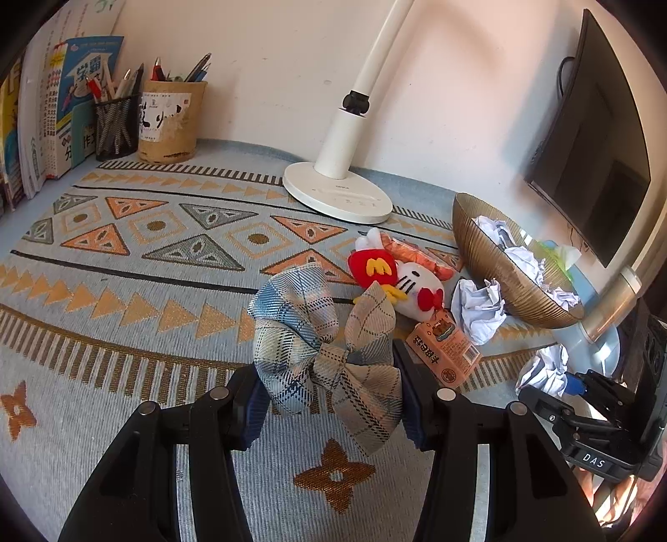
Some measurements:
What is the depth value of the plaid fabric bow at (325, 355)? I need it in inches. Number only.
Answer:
3.4
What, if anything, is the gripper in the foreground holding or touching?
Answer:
The gripper is holding a plaid fabric bow between its black jaws.
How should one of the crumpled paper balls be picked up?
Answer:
It should be grasped gently around its middle, as crumpled paper compresses easily.
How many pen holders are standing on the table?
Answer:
There are two pen holders on the table.
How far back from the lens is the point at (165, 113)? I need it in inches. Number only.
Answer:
8.9
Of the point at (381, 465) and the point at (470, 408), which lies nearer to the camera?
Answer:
point at (470, 408)
